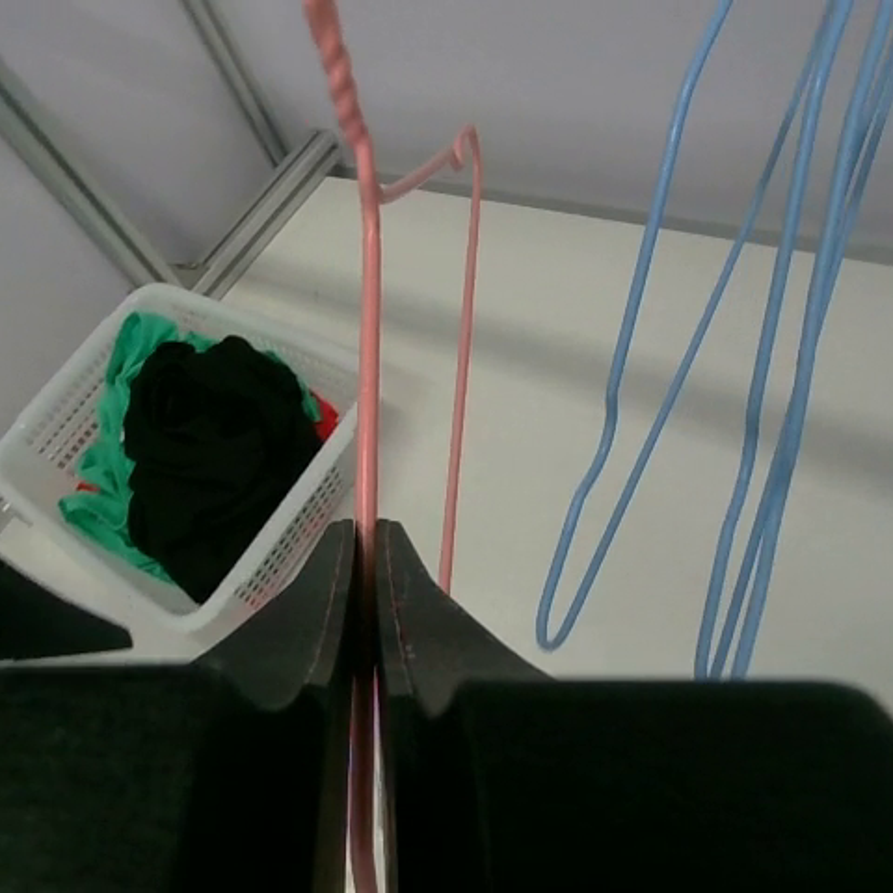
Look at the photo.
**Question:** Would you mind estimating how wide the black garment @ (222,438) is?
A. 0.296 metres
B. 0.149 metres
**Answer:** B

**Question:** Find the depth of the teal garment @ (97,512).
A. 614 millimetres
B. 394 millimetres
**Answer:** A

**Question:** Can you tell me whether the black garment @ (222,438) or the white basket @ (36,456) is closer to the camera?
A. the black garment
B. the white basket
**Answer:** A

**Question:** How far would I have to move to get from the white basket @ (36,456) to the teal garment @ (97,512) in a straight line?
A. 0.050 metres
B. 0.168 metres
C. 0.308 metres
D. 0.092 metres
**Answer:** B

